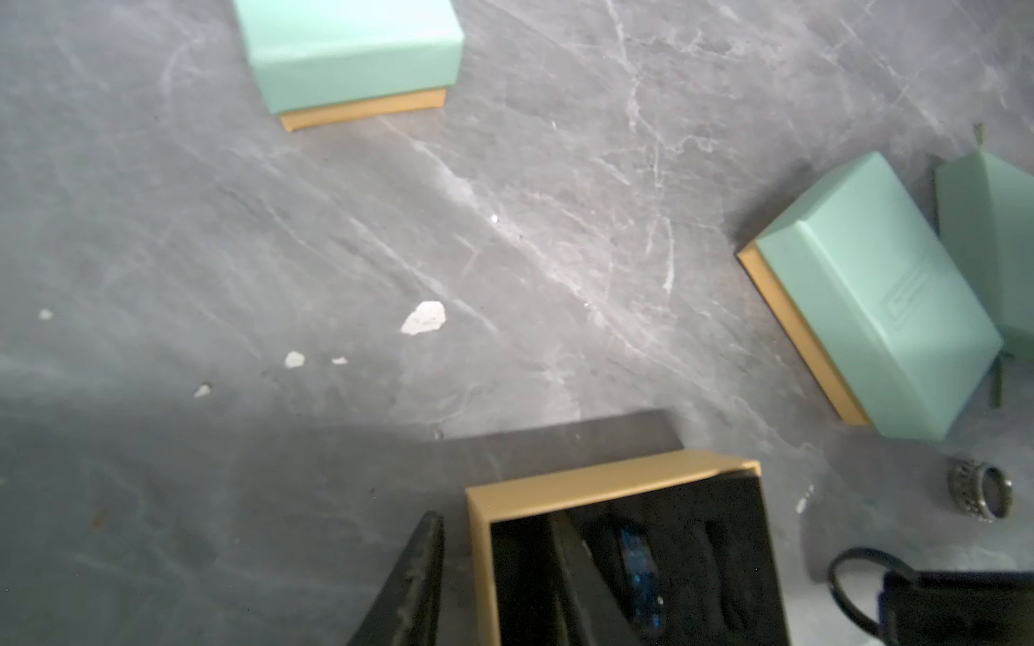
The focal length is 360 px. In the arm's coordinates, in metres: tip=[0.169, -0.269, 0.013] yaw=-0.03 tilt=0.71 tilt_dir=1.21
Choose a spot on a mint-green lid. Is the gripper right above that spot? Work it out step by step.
Mint-green lid: at (856, 257)
Spot straight below the gripper: (500, 530)
Gap right in the picture ≈ 0.112 m
Gap up in the picture ≈ 0.073 m
Picture right, in the arm's axes = (cos(yaw), sin(yaw)) = (cos(-0.03), sin(-0.03)) = (1.000, -0.030)
Picture up, in the arm's axes = (-sin(yaw), cos(yaw)) = (0.030, 1.000)
Move = gap right * picture right + gap up * picture up = 0.112 * (1.000, -0.030) + 0.073 * (0.030, 1.000) = (0.114, 0.070) m
Target = tip + move = (0.169, -0.269) + (0.114, 0.070) = (0.283, -0.199) m
Distance to move = sqrt(0.114^2 + 0.070^2) = 0.134 m
Lined up (within 0.02 m)? 0.134 >= 0.02, so no
